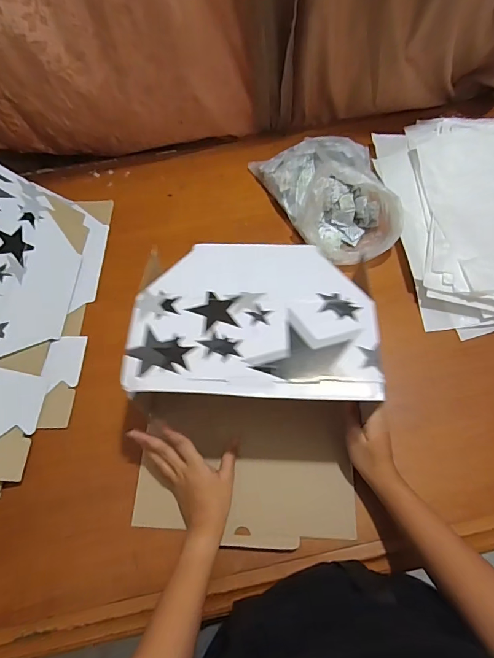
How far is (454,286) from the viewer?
22.45 inches

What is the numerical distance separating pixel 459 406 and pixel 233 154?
59.2 cm

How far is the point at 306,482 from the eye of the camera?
497 mm

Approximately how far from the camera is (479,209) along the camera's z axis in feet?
2.10

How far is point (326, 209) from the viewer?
0.67m

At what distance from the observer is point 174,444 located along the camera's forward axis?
467mm

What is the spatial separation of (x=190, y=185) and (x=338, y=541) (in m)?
0.63

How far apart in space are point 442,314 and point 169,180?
1.764 feet

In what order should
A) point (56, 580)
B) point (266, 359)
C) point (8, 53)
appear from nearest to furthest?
point (266, 359), point (56, 580), point (8, 53)

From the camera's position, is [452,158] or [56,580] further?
[452,158]

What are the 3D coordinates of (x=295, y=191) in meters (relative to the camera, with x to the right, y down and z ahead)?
(0.084, -0.237, 0.670)

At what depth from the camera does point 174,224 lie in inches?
27.72

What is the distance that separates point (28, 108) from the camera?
0.65 meters

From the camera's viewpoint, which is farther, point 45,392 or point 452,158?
point 452,158

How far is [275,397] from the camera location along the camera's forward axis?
0.41 metres

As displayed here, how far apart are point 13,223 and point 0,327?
164mm

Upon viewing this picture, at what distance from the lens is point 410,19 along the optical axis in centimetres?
60.1

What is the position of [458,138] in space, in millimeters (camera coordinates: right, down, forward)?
(374, -337, 687)

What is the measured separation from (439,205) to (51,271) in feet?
2.13

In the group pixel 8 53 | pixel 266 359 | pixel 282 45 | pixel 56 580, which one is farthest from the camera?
pixel 282 45

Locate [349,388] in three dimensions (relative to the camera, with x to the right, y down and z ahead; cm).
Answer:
(10.7, 6.2, 40.7)

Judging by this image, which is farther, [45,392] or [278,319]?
[45,392]

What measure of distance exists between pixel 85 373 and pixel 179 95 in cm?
48.6
